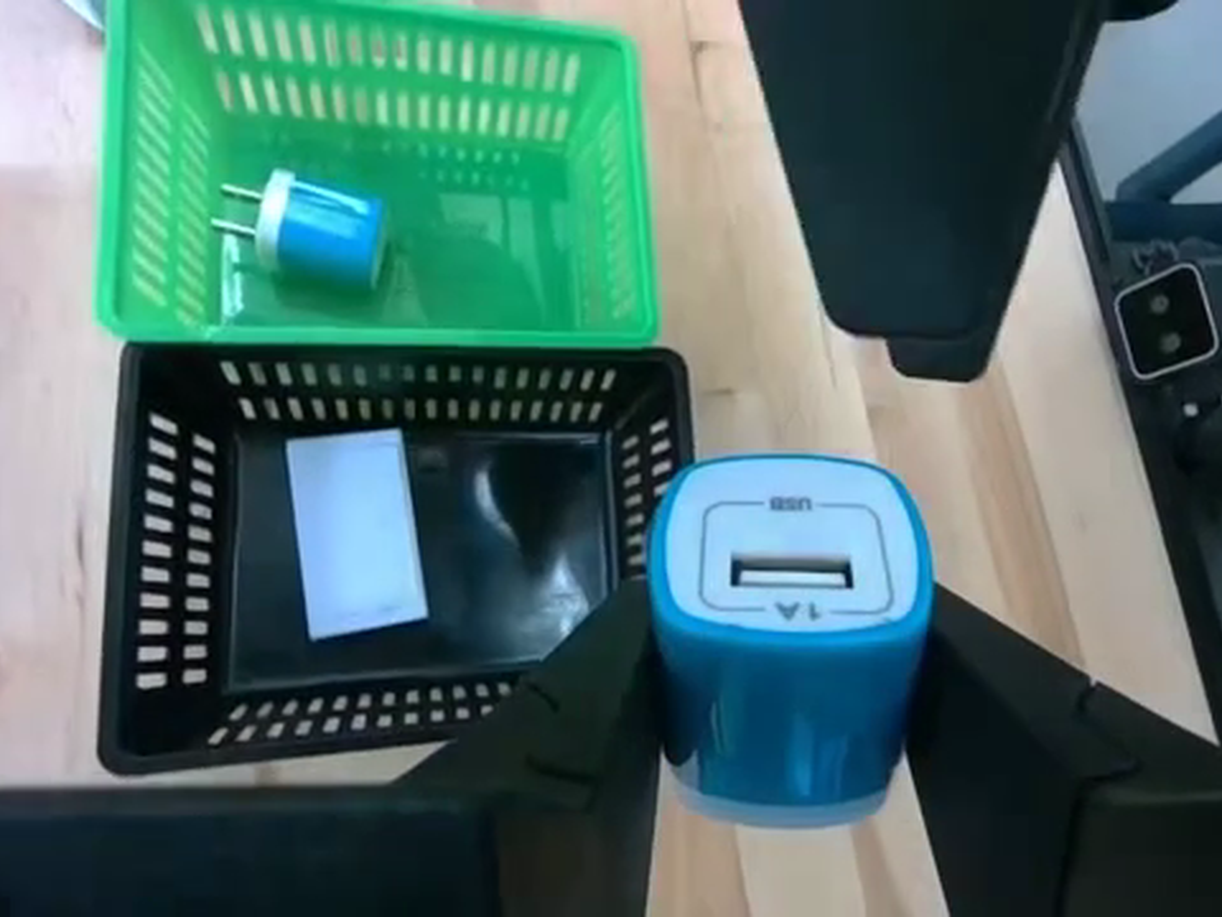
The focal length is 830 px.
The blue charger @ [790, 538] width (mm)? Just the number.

26

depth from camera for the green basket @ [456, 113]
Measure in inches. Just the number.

11.7

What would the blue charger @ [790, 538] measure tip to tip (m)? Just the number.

0.041

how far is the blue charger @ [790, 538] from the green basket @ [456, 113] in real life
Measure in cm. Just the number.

27.1

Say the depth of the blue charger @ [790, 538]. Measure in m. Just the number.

0.086

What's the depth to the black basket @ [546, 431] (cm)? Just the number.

29.7

